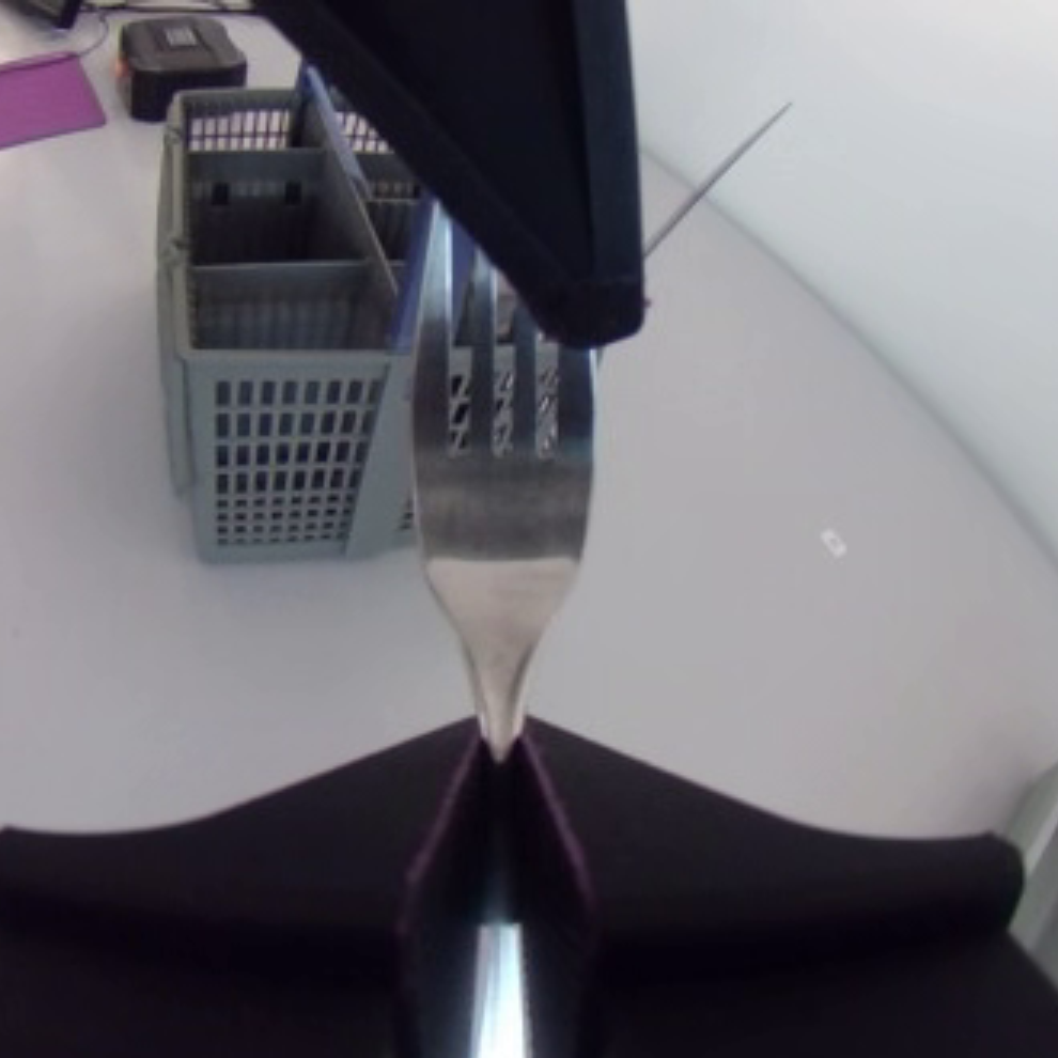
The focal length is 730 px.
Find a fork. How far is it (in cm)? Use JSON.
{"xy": [508, 479], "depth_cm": 9.7}
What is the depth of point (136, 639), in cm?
25.8
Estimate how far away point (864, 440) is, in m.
0.506
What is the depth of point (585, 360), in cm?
9.7
